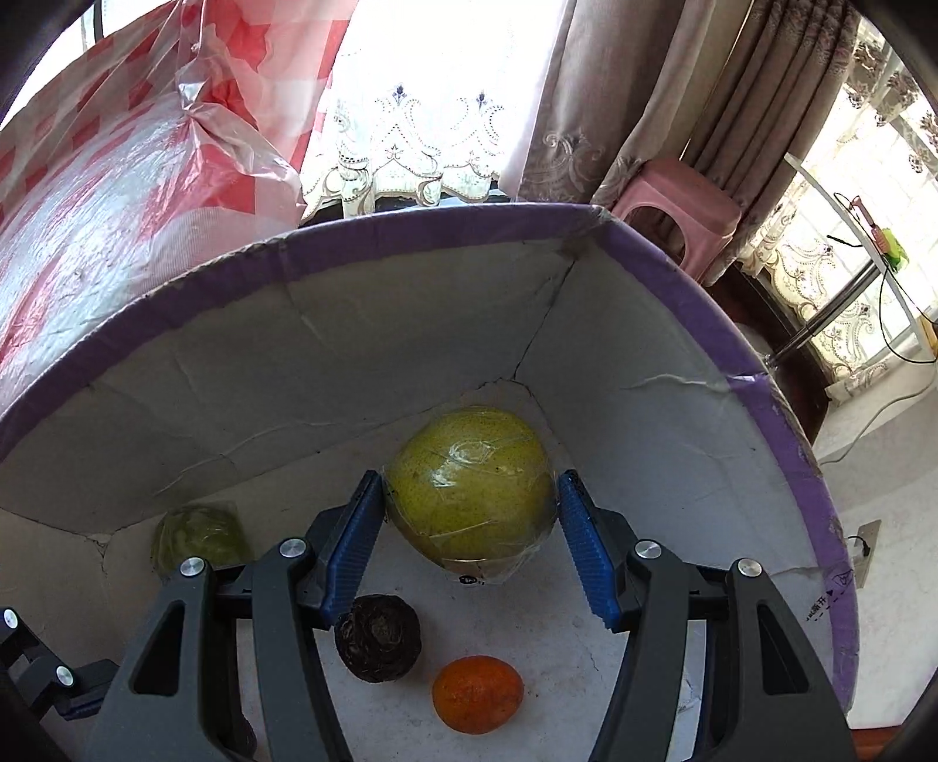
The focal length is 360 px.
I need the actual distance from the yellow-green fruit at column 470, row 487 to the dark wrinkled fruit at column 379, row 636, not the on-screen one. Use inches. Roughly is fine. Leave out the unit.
3

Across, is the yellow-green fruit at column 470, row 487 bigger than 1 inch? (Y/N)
Y

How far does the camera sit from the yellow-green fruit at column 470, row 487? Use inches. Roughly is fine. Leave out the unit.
4

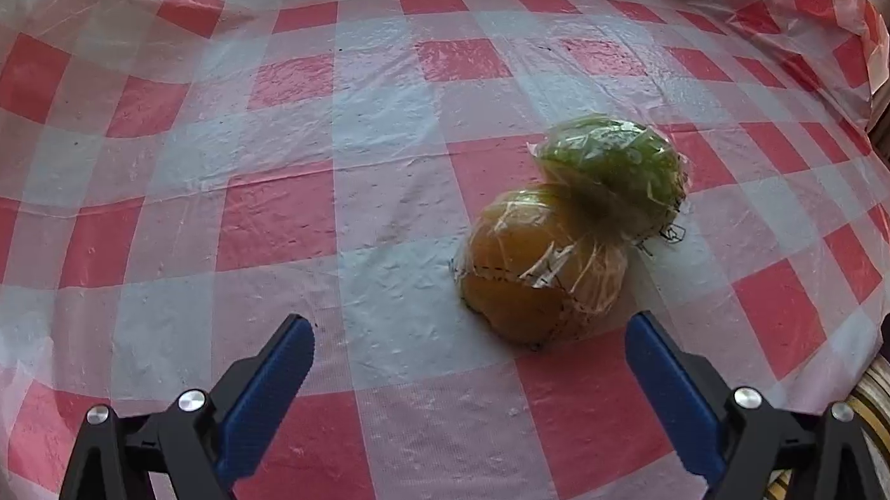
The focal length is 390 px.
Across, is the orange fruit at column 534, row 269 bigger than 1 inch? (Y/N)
Y

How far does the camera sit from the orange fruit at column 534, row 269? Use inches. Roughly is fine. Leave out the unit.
5

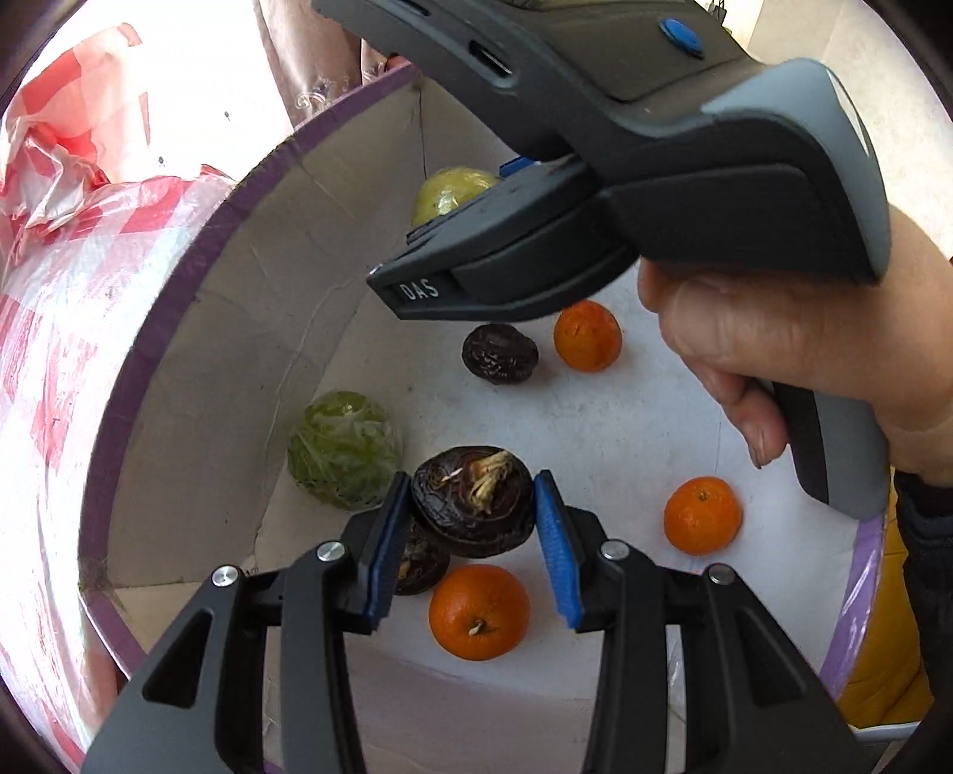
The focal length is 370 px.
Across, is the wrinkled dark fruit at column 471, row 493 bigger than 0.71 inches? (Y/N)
Y

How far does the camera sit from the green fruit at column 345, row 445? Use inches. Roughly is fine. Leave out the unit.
6

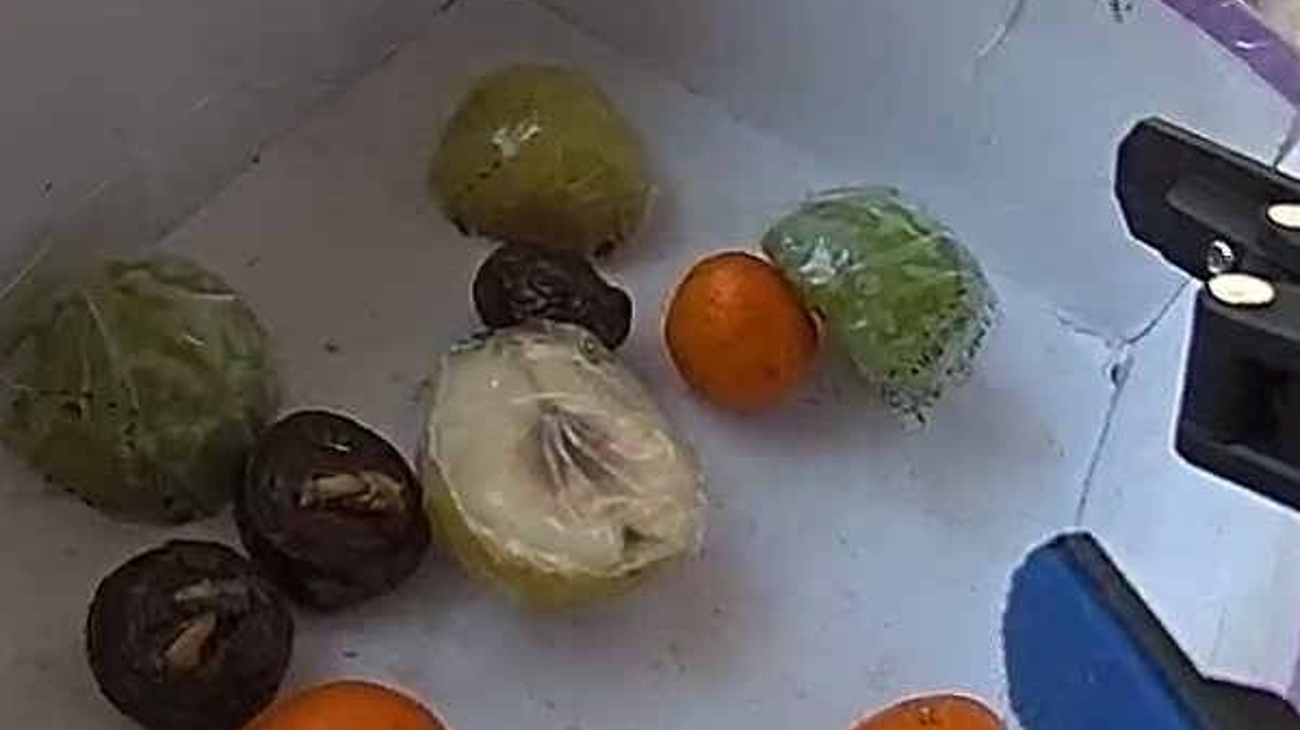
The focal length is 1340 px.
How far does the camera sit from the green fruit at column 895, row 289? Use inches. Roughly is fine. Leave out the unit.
12

